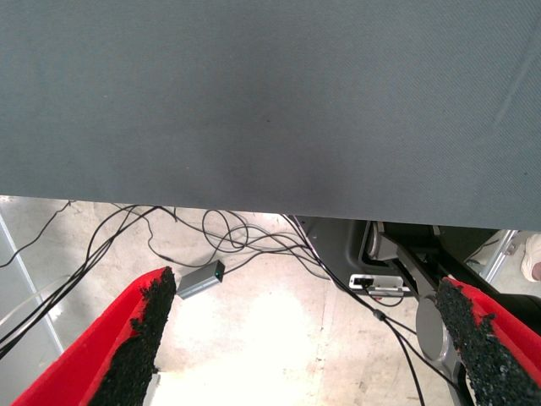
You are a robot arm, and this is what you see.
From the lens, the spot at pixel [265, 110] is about one hundred eighty-five millimetres away.
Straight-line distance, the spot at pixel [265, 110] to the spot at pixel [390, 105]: seventy millimetres.
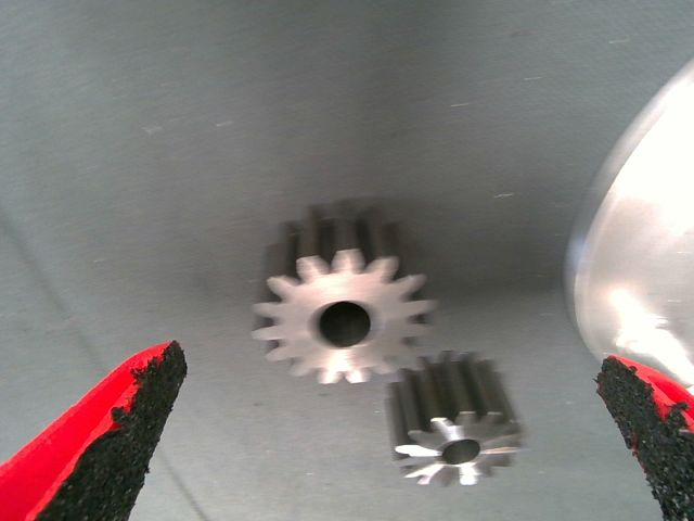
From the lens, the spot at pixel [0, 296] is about one hundred fifteen millimetres away.
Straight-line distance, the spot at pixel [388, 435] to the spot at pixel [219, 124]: one hundred twenty-eight millimetres.
